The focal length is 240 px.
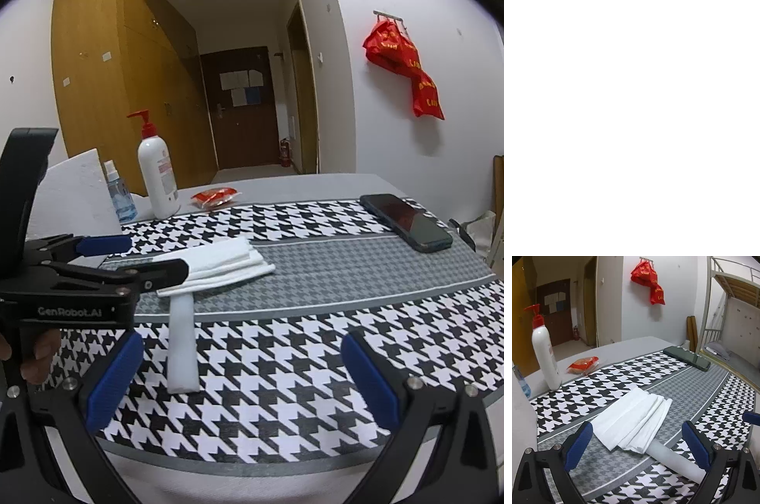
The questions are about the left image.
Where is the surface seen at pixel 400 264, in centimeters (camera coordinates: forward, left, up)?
(22.7, -16.6, -1.2)

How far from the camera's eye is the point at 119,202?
40.8 cm

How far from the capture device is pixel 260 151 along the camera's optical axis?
3.63m

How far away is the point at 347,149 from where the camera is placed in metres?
1.27

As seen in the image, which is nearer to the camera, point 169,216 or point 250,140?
point 169,216

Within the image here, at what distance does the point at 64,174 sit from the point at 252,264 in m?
0.26

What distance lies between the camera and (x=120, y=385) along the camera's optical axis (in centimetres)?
7.5

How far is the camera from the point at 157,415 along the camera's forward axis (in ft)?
0.41

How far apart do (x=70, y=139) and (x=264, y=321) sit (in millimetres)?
1803

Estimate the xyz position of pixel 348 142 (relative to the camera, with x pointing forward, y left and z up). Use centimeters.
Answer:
(121.9, -57.6, 65.4)

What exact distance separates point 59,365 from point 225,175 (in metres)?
3.60

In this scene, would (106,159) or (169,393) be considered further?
(106,159)

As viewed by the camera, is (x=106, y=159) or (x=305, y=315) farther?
(x=106, y=159)

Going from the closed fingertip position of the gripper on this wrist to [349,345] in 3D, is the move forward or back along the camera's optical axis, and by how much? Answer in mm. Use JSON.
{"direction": "back", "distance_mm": 28}

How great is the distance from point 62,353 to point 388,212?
1.465 feet

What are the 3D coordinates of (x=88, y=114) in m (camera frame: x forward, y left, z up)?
(1.075, 1.038, 0.918)

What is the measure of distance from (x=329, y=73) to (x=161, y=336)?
174.0 centimetres

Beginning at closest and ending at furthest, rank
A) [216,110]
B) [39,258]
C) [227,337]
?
[39,258] < [227,337] < [216,110]

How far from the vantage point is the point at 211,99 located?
314.8cm

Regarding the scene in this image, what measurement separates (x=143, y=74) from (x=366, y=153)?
157.7cm

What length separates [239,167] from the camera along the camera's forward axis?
3793mm

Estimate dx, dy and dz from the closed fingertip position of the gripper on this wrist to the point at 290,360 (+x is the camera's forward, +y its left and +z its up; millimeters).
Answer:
(29, -33, -34)

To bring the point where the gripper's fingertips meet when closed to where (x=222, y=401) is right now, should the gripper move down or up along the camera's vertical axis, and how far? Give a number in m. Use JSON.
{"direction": "down", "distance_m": 0.055}

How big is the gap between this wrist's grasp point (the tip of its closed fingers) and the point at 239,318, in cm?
6.9

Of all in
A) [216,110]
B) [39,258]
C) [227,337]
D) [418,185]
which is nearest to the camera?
[39,258]

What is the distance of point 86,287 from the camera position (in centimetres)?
9.3

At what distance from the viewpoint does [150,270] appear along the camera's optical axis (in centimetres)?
13.5
